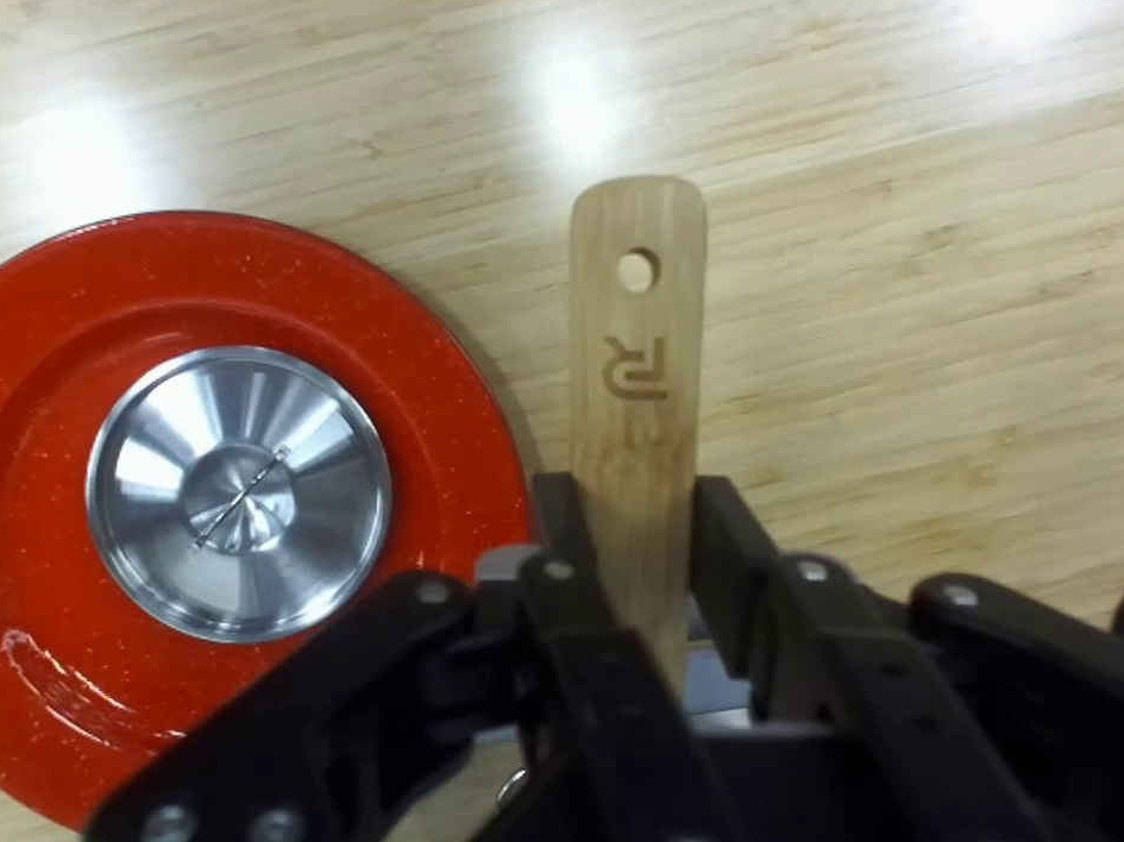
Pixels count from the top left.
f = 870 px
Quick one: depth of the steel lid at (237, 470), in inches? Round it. 14 inches.
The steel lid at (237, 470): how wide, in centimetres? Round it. 12 centimetres.
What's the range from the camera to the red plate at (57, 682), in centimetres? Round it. 36 centimetres.
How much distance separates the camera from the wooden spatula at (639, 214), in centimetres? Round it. 15 centimetres.
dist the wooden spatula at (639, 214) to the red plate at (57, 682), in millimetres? 320 millimetres.
